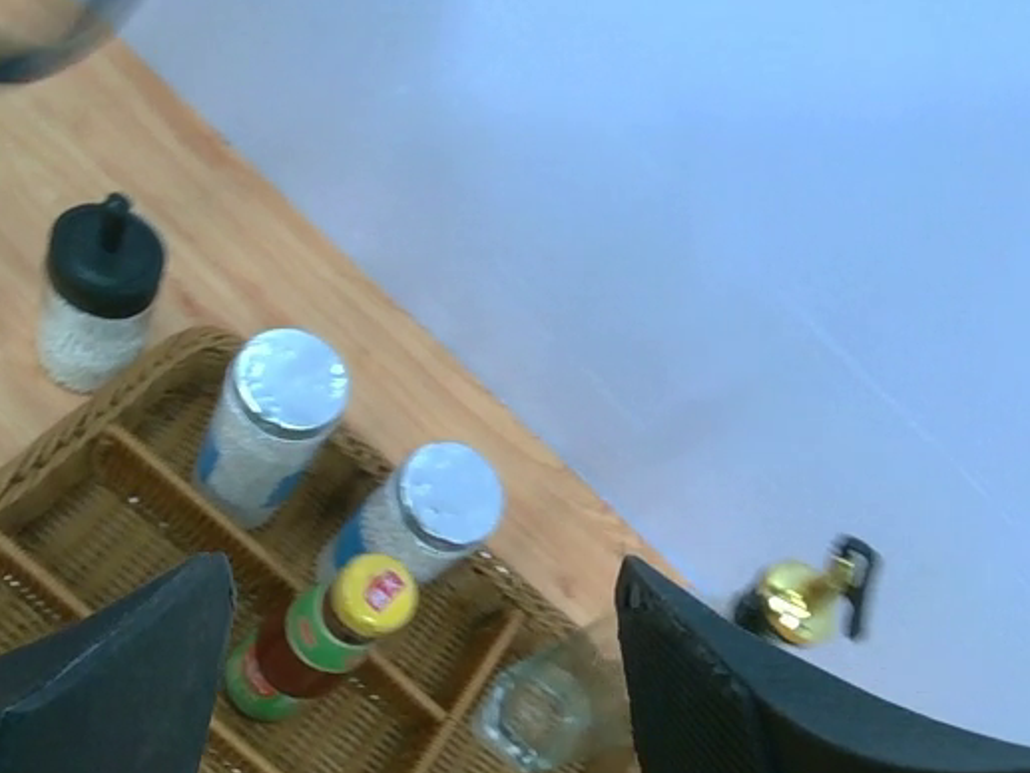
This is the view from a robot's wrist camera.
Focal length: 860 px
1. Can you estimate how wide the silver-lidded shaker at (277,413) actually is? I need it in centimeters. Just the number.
5.6
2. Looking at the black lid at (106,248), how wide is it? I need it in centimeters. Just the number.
6.1
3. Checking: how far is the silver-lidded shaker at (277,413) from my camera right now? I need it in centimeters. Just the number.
41.1
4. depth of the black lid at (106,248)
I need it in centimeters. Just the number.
45.8
